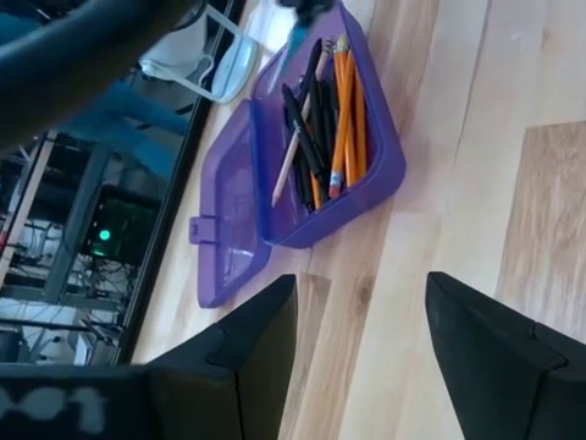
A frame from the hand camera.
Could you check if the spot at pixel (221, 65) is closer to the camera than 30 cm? nope
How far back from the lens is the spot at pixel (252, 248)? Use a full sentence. The depth of the spot at pixel (252, 248) is 42.5 cm.
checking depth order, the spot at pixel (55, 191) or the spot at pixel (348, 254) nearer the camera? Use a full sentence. The nearer to the camera, of the spot at pixel (55, 191) and the spot at pixel (348, 254), is the spot at pixel (348, 254).
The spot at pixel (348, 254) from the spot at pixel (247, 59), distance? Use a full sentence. The spot at pixel (348, 254) and the spot at pixel (247, 59) sit about 37.0 cm from each other.
